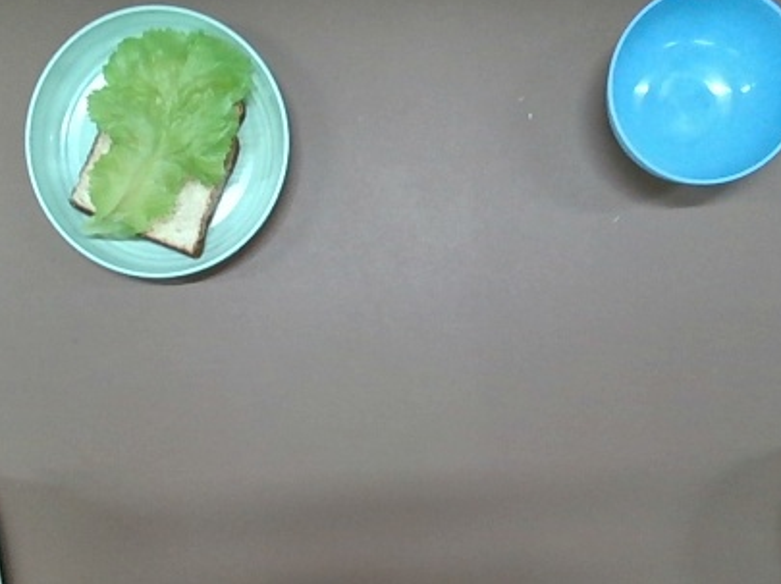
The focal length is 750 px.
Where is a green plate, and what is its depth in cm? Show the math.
Position in the image: (60, 132)
Edges: (157, 6), (157, 278)
Size in pixels = 278 - 6 = 272 px
Actual size: about 20.1 cm
Depth = focal length * actual size / size in pixels = 750 * 20.1 / 272 = 55.4 cm
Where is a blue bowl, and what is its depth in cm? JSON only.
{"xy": [708, 78], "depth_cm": 54.6}
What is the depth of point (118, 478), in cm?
60.5
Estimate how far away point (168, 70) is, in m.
0.552
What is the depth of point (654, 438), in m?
0.580
